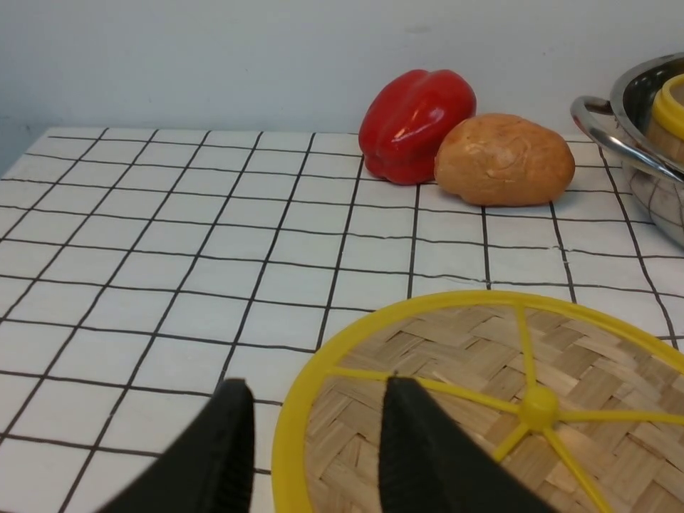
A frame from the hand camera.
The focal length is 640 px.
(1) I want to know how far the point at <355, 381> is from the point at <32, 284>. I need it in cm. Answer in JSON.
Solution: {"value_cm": 23.3}
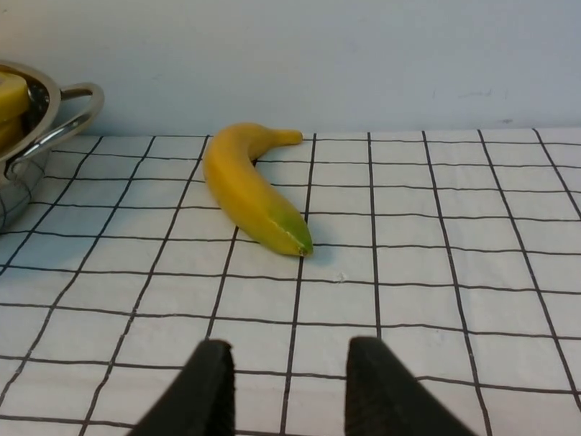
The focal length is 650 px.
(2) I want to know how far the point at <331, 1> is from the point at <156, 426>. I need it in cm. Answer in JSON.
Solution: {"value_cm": 47.8}
